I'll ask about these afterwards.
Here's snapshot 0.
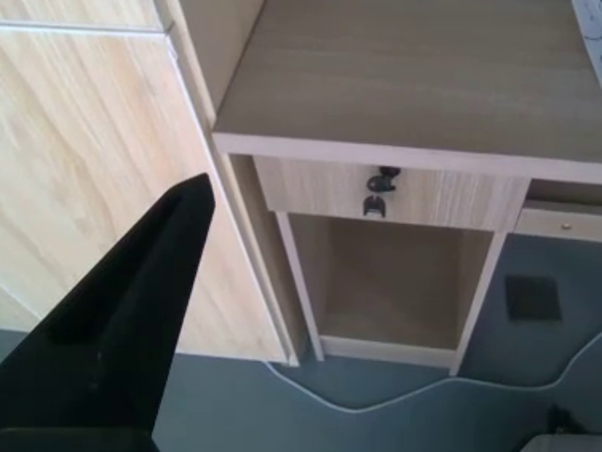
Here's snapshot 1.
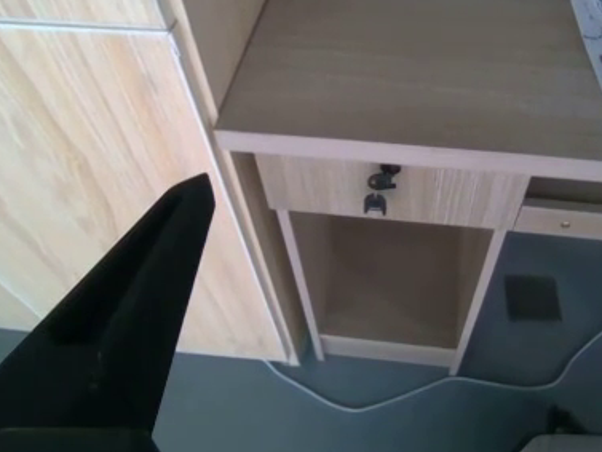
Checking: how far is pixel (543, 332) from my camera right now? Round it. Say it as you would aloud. ninety-five centimetres
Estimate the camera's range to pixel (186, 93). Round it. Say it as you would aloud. forty-three centimetres
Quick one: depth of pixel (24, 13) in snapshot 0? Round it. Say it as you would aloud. thirty-nine centimetres
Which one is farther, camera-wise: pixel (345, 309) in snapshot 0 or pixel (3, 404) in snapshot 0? pixel (345, 309) in snapshot 0
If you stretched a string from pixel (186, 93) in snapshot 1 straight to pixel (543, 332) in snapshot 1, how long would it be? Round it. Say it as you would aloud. eighty-two centimetres
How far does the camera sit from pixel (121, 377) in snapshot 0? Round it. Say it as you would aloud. nine centimetres
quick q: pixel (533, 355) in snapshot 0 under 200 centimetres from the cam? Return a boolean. true
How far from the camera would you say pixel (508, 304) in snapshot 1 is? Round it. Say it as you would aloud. ninety-eight centimetres
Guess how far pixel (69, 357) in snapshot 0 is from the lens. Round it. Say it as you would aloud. nine centimetres
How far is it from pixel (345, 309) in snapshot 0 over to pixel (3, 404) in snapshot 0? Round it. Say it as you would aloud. eighty-four centimetres
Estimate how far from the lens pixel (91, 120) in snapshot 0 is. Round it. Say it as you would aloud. forty-seven centimetres
